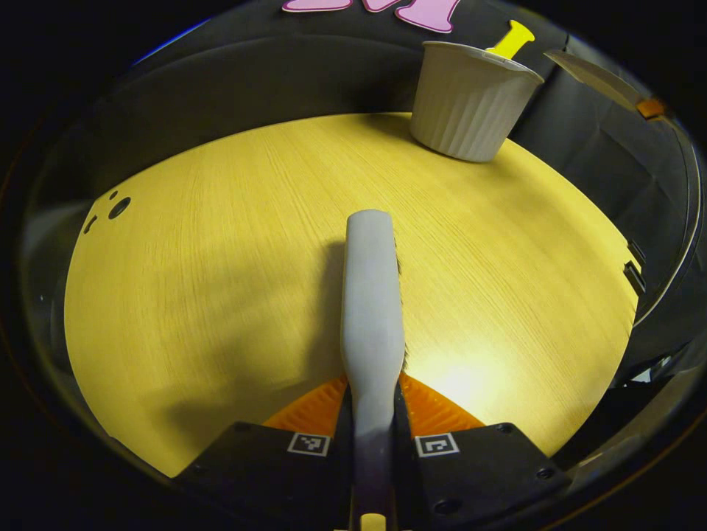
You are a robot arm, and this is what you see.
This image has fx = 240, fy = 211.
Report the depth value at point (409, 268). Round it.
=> The depth is 0.20m.
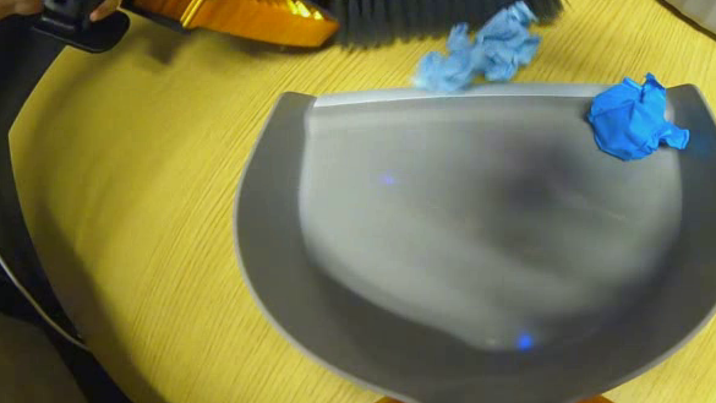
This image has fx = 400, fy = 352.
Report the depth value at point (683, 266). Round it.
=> The depth is 0.12m.
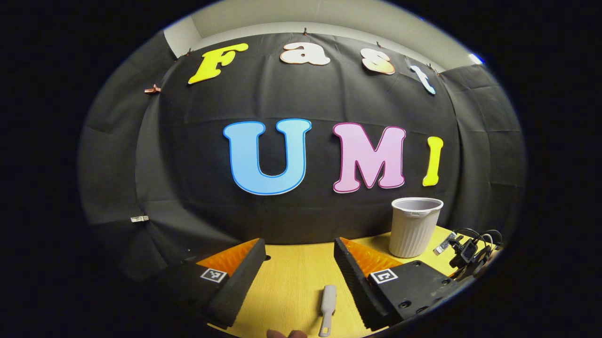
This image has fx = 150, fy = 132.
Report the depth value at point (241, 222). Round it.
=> The depth is 0.55m.
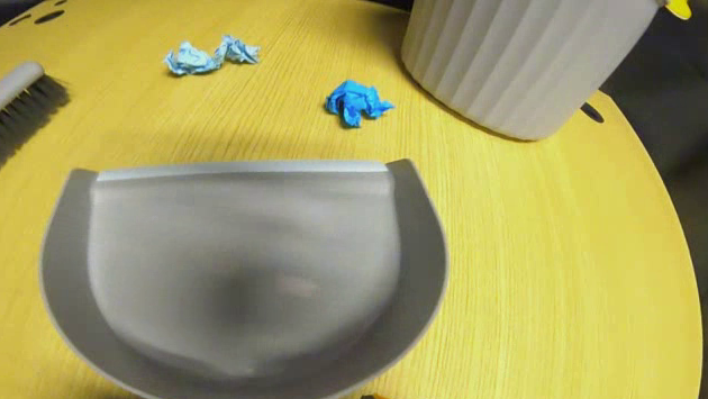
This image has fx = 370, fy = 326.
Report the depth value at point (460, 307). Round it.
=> The depth is 0.20m.
